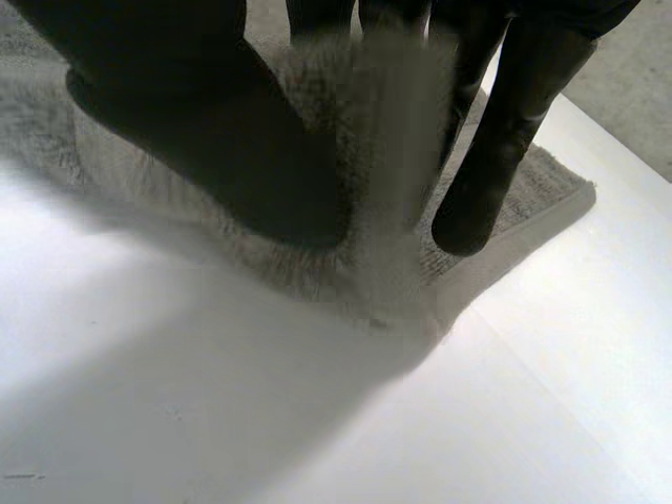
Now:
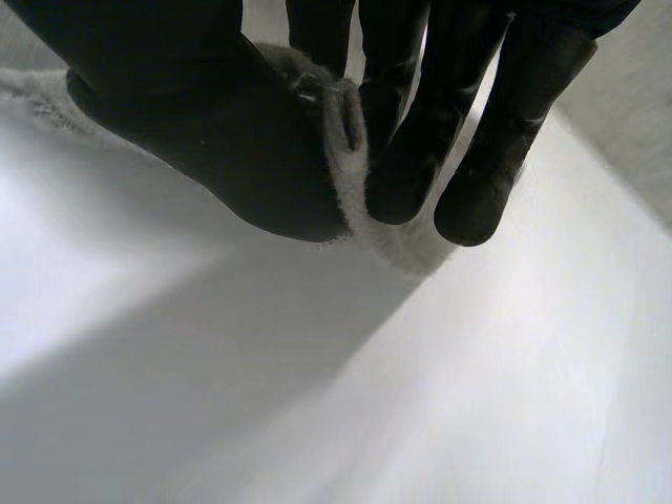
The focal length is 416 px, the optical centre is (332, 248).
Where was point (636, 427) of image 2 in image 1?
out of view
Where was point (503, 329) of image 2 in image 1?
[628, 322]
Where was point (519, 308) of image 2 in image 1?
[639, 304]
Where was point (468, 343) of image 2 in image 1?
[596, 332]
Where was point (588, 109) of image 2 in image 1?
[665, 124]
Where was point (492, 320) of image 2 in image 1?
[615, 312]
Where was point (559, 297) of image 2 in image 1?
out of view
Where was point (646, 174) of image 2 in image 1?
out of view
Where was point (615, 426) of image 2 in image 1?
out of view
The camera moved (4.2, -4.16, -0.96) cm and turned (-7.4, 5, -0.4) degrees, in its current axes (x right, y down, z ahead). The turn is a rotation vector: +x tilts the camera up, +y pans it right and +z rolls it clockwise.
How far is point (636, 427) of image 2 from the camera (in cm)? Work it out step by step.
In image 1: out of view, so can't triangulate
Depth by eye: about 30.5 cm
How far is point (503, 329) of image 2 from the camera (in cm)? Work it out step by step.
In image 1: (628, 322)
Lens distortion: small
Corrected for the turn = (628, 322) rotated by (7.4, -5, 0.4) degrees = (572, 267)
Parallax in x = 572 - 503 = 69 px
Pixels from centre = 572 - 332 = 240 px
Depth = (focal length * move right - pixels from centre * move ahead) / parallax = (416 * 4.2 - 240 * (-0.96)) / 69 = (1747.2 - (-230.4)) / 69 = 1977.6 / 69 = 28.7 cm
